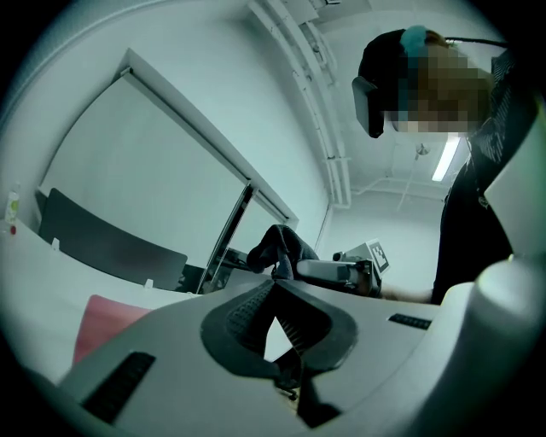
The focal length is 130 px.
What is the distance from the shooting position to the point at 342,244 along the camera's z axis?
2.626m

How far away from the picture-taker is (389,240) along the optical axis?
214.5cm

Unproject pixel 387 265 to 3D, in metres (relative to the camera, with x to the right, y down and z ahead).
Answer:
(0.215, 0.086, 0.187)

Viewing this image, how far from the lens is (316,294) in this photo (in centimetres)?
7.6

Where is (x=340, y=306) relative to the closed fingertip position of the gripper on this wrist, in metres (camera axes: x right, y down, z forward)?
(0.030, -0.004, -0.051)

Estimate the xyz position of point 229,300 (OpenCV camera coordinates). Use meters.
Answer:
(-0.028, 0.051, 0.072)

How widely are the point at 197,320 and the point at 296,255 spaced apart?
148 mm

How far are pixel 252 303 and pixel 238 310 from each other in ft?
0.046

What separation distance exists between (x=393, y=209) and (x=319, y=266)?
3.476 metres

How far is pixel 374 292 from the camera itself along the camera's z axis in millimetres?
151

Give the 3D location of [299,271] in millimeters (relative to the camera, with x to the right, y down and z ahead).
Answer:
(35, 70, 163)

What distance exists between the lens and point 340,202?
2893 mm

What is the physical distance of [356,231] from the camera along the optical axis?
2.588m

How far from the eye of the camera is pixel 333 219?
9.728 ft

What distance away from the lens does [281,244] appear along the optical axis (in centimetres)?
18.4

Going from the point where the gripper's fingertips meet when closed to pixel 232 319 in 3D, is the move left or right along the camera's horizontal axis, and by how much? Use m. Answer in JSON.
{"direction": "left", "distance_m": 0.031}

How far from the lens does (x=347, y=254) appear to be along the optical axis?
0.225 metres

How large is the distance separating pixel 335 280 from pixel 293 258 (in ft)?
0.217

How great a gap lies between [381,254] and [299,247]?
162 mm

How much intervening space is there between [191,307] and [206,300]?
0.011 meters

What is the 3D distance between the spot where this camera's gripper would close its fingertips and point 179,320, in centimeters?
8.4
